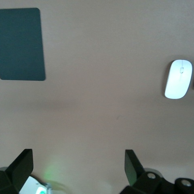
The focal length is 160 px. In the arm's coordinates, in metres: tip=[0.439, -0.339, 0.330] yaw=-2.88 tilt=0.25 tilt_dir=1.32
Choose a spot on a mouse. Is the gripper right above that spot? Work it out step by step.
Mouse: at (179, 79)
Going straight down, the gripper lands at: (98, 86)
Offset right in the image ~ 0.221 m
Offset up in the image ~ 0.029 m
Image right, in the arm's axes = (cos(yaw), sin(yaw)) = (cos(-2.88), sin(-2.88)) = (-0.966, -0.259)
Image up, in the arm's axes = (-sin(yaw), cos(yaw)) = (0.259, -0.966)
Move = offset right * image right + offset up * image up = 0.221 * (-0.966, -0.259) + 0.029 * (0.259, -0.966) = (-0.206, -0.085) m
New position = tip + move = (0.439, -0.339) + (-0.206, -0.085) = (0.233, -0.424) m
Length of the move = sqrt((-0.206)**2 + (-0.085)**2) = 0.223 m
Lined up (within 0.02 m)? 0.223 >= 0.02, so no
